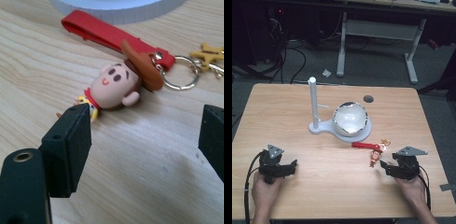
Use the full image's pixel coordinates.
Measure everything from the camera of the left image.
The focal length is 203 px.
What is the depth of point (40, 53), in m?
0.175
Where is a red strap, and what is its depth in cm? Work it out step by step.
Position in the image: (104, 31)
Opposite edges: (114, 50), (123, 30)
Span in pixels = sqrt((123 - 114)**2 + (50 - 30)**2) = 22 px
Physical span ~ 1.8 cm
Depth = focal length * physical span / span in pixels = 203 * 1.8 / 22 = 16.6 cm
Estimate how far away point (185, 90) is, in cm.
14.7
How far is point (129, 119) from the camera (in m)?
0.138
